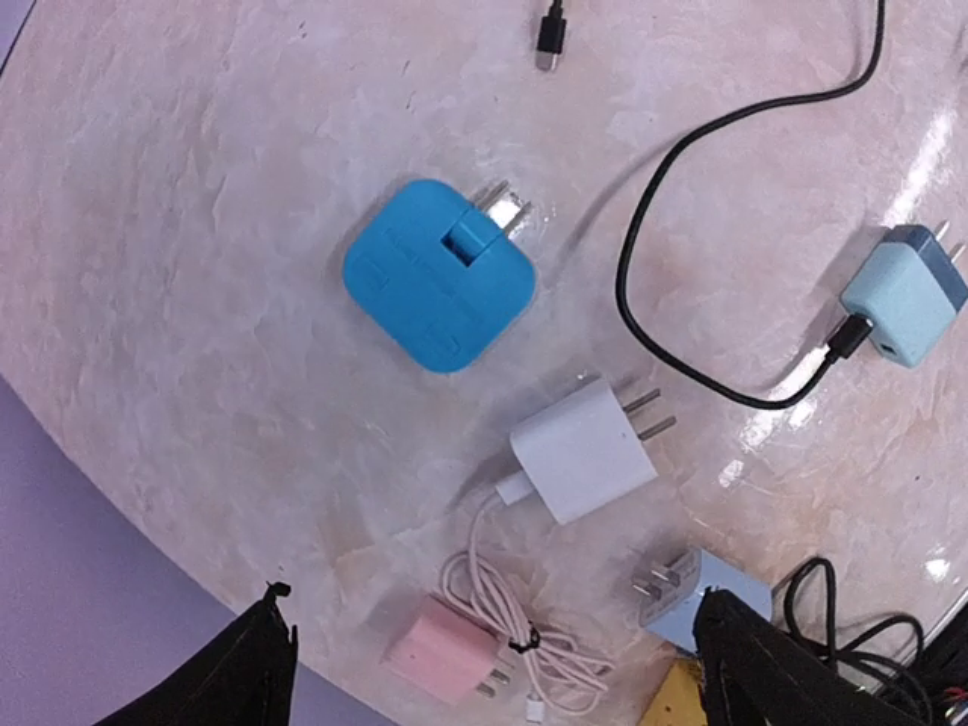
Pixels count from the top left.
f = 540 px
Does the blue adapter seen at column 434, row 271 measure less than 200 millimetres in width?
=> Yes.
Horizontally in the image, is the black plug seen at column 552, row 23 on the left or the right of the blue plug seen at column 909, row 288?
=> left
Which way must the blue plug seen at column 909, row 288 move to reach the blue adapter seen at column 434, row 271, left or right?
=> left
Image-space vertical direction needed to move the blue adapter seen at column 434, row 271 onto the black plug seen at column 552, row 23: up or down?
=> up
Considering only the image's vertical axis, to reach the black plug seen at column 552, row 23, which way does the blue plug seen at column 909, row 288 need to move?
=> up
